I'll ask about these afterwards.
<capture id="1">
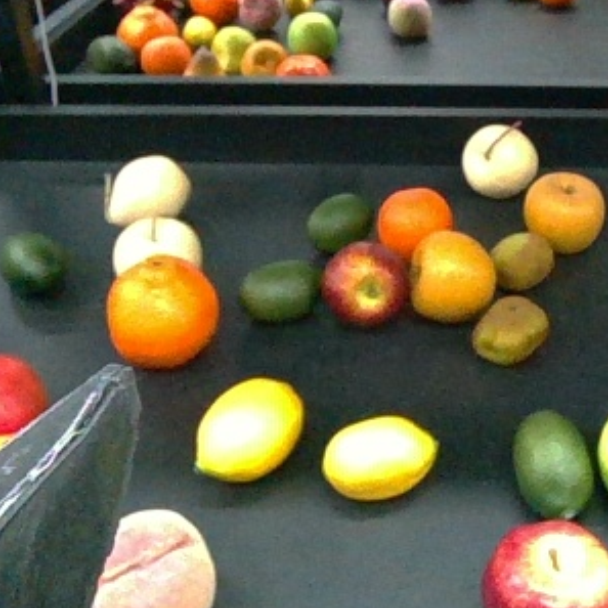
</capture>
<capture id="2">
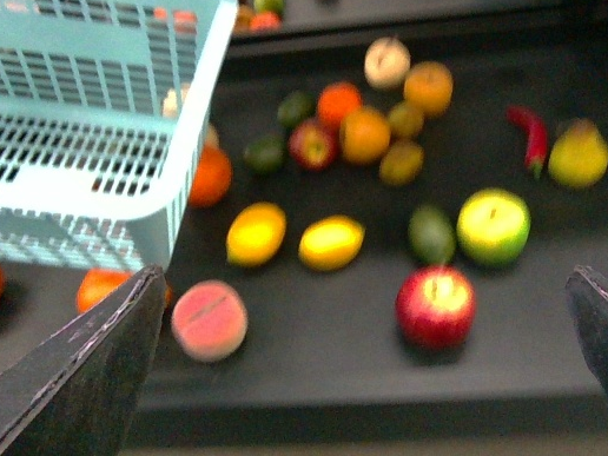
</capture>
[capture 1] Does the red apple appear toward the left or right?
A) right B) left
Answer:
A) right
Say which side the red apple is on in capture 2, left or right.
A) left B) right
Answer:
B) right
